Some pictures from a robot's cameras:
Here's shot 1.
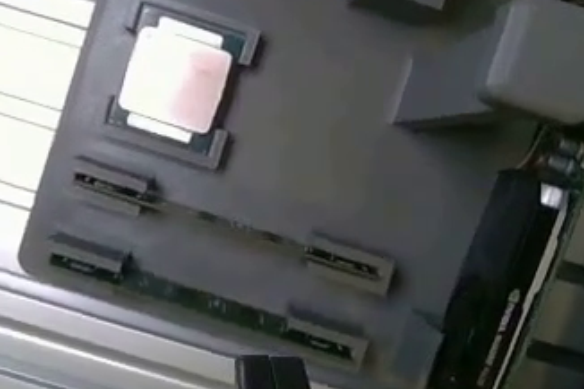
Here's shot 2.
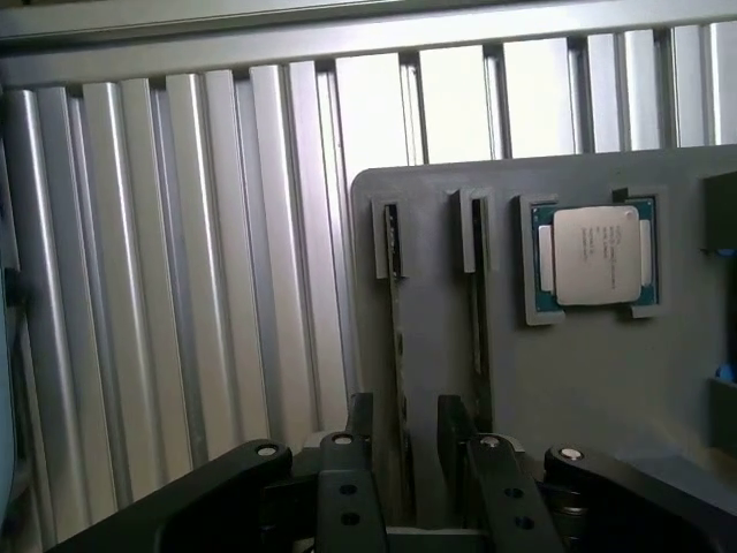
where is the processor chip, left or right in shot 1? left
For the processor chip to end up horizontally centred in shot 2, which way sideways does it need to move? left
